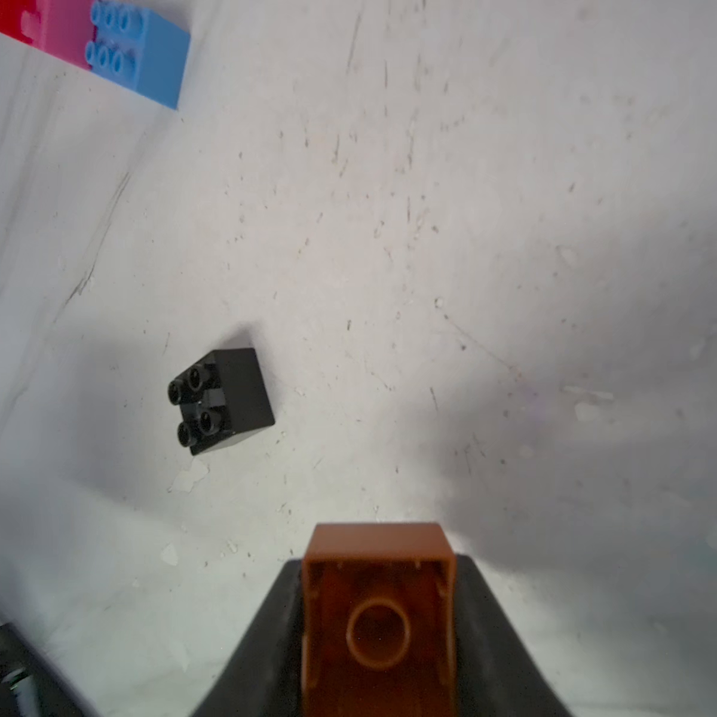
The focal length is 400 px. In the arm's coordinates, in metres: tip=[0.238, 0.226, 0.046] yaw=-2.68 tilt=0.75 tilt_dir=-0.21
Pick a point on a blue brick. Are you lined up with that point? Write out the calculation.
Blue brick: pixel (138, 51)
Where the gripper would land if it went straight down: (377, 580)
Gap right in the picture: about -0.136 m
Gap up in the picture: about 0.169 m
Picture right, in the arm's axes = (cos(yaw), sin(yaw)) = (cos(-2.68), sin(-2.68)) = (-0.895, -0.445)
Picture up, in the arm's axes = (-sin(yaw), cos(yaw)) = (0.445, -0.895)
Move = gap right * picture right + gap up * picture up = -0.136 * (-0.895, -0.445) + 0.169 * (0.445, -0.895) = (0.197, -0.091) m
New position = tip + move = (0.238, 0.226) + (0.197, -0.091) = (0.435, 0.135) m
Distance to move = sqrt(0.197^2 + (-0.091)^2) = 0.217 m
Lined up (within 0.02 m)? 0.217 >= 0.02, so no
